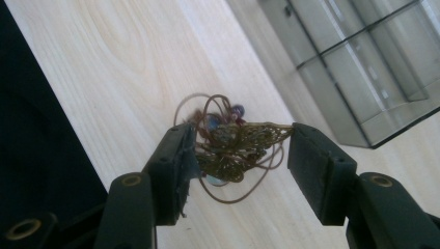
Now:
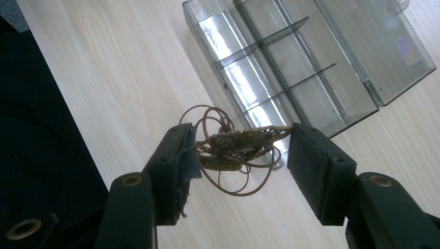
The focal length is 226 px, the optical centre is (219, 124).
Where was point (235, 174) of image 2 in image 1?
hidden
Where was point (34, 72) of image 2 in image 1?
out of view
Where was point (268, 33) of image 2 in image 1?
out of view
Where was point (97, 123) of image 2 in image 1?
[82, 85]
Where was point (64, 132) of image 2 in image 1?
[43, 104]
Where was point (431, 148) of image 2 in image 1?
out of view
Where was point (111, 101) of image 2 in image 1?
[102, 50]
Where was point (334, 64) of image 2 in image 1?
out of view
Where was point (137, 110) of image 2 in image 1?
[141, 64]
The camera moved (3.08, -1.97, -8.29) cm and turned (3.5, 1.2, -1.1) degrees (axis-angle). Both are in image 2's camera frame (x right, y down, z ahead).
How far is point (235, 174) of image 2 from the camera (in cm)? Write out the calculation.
Same point in image 1: hidden, so can't triangulate
Estimated depth: about 24.8 cm
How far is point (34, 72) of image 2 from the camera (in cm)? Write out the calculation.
Same point in image 1: out of view, so can't triangulate
Estimated depth: about 30.1 cm
